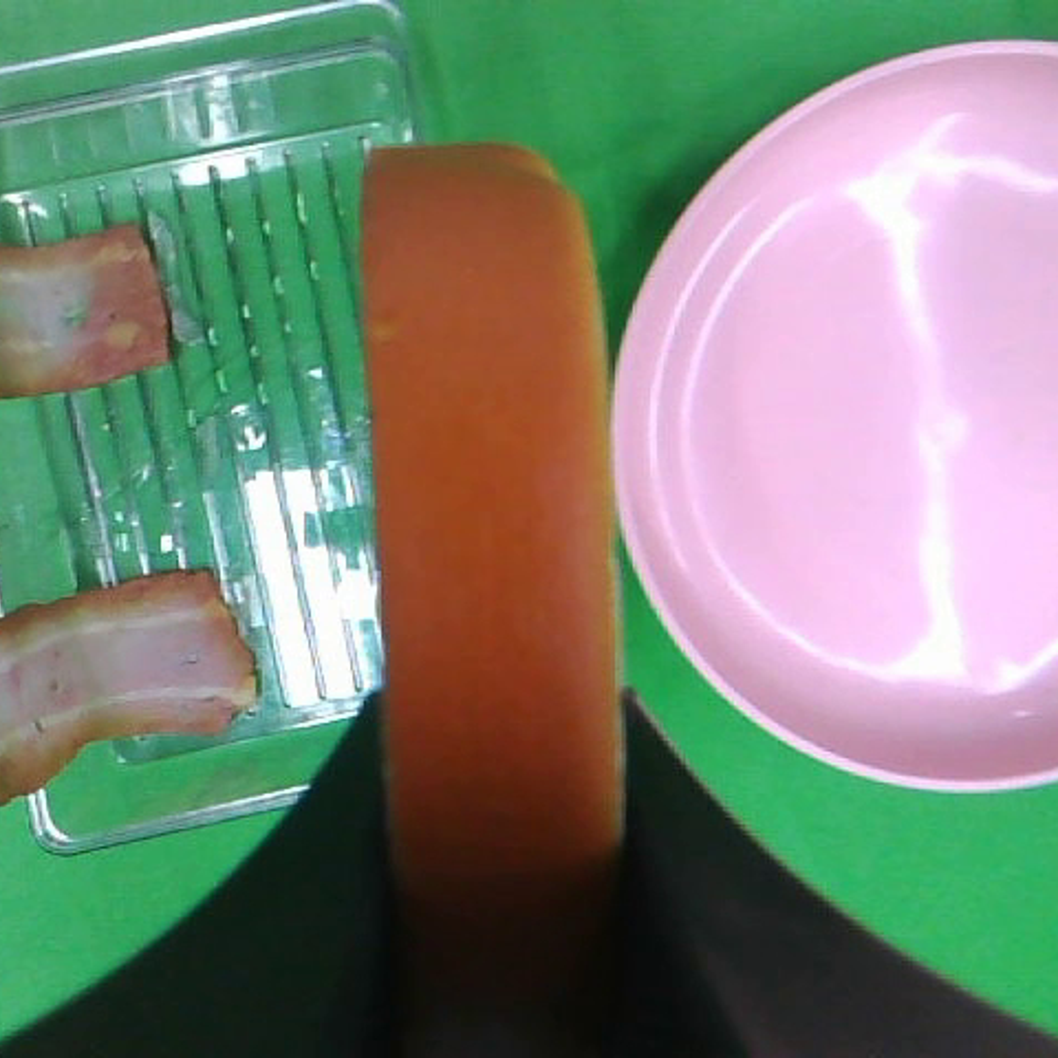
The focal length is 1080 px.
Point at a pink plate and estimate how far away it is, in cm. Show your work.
Pixel: (909, 386)
Endpoints: (908, 58), (908, 783)
Size in the image = 783 - 58 = 725 px
Physical size ≈ 20.2 cm
Distance = focal length · physical size / size in the image = 1080 · 20.2 / 725 = 30.1 cm
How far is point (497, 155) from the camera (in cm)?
8.4
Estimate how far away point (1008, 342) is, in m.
0.33
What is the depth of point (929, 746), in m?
0.33
